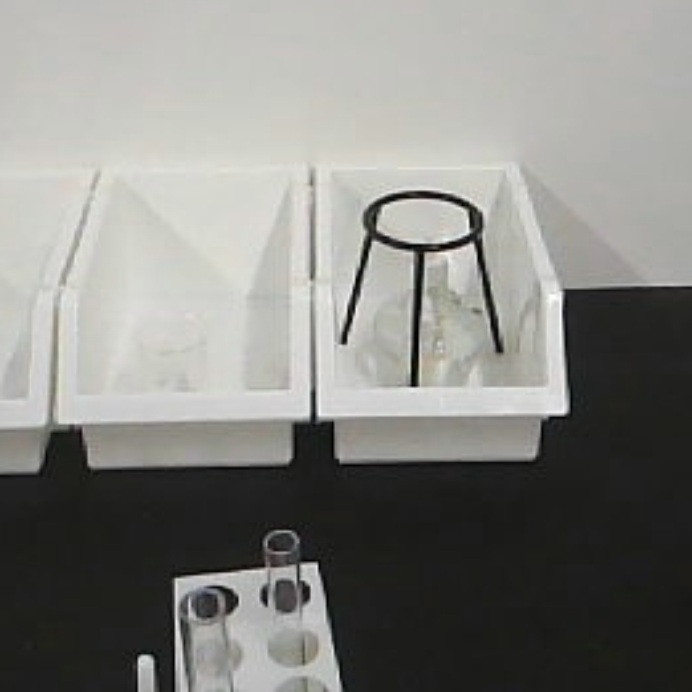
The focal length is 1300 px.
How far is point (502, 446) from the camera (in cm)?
82.8
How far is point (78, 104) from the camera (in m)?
0.950
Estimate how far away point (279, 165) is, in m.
0.976
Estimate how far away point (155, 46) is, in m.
0.939
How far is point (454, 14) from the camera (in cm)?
93.8
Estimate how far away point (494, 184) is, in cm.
97.3
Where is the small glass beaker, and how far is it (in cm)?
(173, 343), 94.6 cm
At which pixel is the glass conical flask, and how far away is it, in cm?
(452, 351), 91.6 cm
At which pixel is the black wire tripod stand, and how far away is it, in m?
(473, 237), 0.987 m
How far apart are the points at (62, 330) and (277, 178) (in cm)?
23.1
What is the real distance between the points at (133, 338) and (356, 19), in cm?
28.6
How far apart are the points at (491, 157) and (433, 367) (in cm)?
17.0
